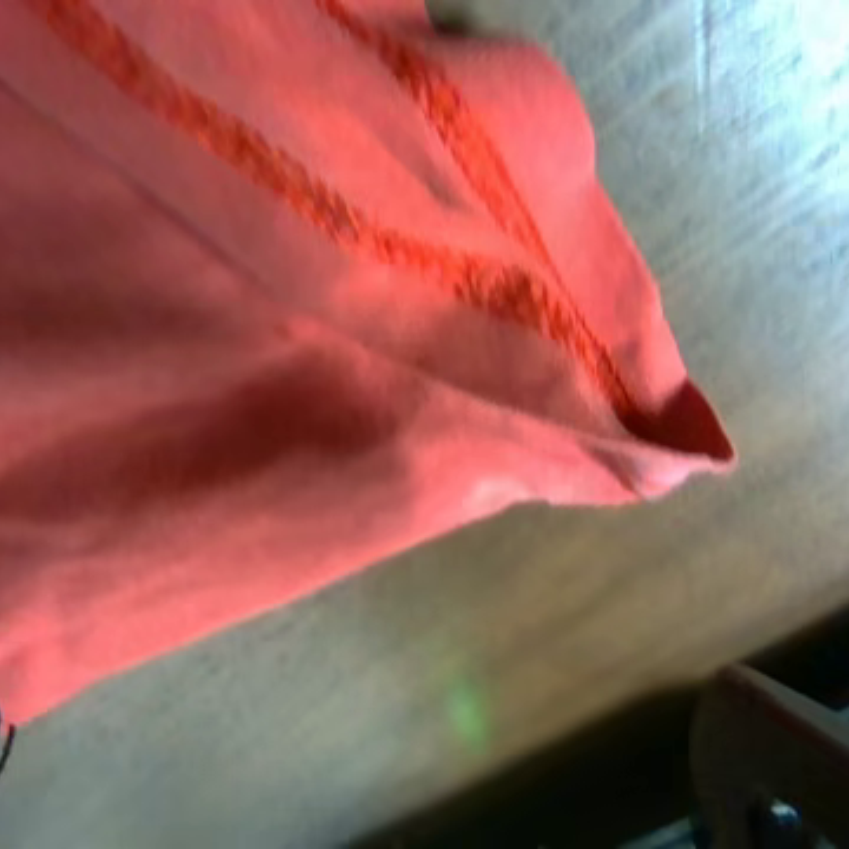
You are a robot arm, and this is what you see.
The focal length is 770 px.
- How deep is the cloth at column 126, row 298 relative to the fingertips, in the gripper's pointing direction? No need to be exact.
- 0.04 meters.
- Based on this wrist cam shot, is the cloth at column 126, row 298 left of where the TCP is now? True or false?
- True.
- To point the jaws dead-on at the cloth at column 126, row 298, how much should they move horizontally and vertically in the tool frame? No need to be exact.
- 0.03 meters left, 0.04 meters up.
